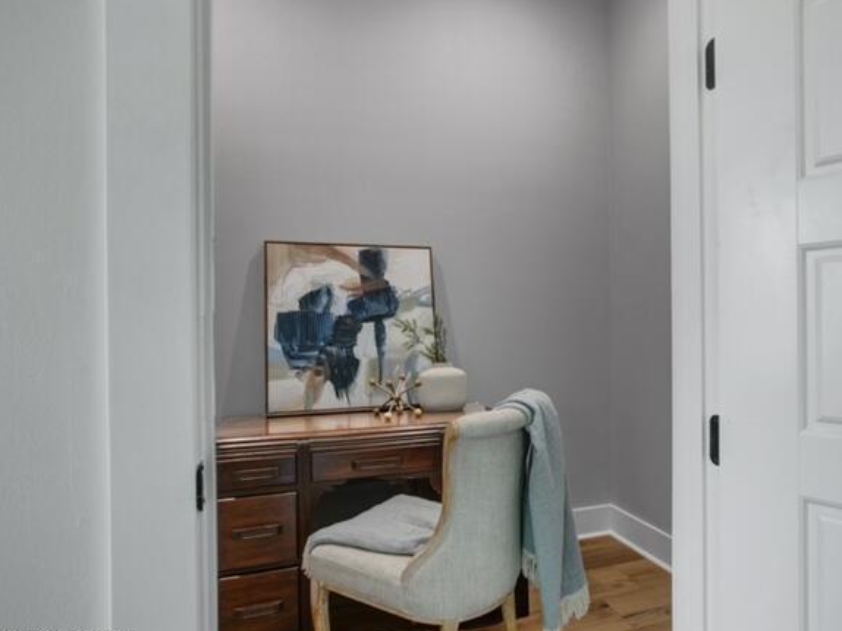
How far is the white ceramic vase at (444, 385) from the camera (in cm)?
239.1
